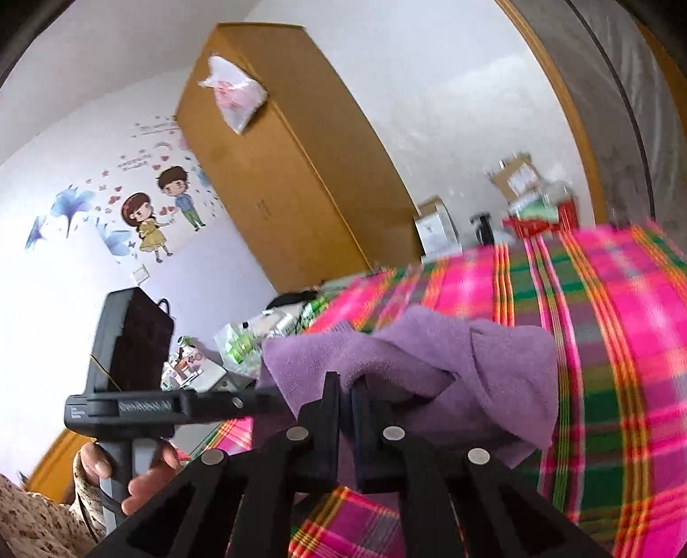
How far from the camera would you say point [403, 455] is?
about 2.5 in
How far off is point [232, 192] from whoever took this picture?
about 55.8 in
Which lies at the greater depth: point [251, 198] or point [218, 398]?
point [251, 198]
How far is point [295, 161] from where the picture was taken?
about 40.8 in
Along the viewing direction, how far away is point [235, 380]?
about 40.5 in
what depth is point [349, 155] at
about 45.9 in
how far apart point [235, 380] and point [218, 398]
about 40.3 in
